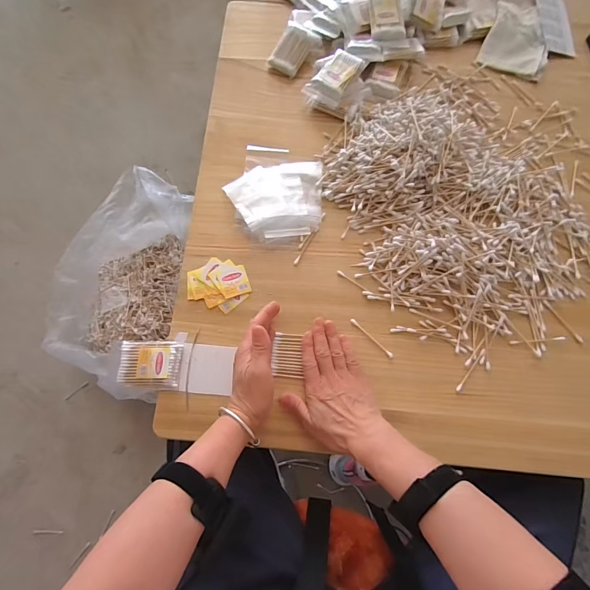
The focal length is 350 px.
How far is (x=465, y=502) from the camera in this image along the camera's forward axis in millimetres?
308

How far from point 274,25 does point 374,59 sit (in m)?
0.20

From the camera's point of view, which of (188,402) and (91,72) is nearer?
(188,402)

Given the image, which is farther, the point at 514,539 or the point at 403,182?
the point at 403,182

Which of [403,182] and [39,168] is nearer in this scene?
[403,182]

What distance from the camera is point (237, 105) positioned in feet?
1.92

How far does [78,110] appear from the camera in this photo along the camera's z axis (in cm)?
125.9

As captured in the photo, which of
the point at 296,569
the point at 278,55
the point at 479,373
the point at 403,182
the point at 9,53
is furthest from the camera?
the point at 9,53

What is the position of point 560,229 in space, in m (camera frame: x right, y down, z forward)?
(0.374, -0.091, 0.519)

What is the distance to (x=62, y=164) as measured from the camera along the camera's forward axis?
135.7 centimetres

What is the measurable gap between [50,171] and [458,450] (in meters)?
1.61

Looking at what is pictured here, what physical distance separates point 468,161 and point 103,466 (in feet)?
3.47

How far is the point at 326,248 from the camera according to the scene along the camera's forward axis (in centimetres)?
51.1

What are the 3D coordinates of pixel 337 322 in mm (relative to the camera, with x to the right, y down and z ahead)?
(57, 39, 476)

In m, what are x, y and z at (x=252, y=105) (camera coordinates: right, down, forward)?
(-0.072, -0.313, 0.591)

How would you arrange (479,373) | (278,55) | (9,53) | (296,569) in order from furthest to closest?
(9,53) → (278,55) → (479,373) → (296,569)

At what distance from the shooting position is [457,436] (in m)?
0.43

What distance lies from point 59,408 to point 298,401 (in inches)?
35.51

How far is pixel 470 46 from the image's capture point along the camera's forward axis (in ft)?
2.09

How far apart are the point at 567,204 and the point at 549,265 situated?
0.10 m

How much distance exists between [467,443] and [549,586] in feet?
0.60

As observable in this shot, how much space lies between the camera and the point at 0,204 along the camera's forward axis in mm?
1251

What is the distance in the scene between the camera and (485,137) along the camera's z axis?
0.57 metres
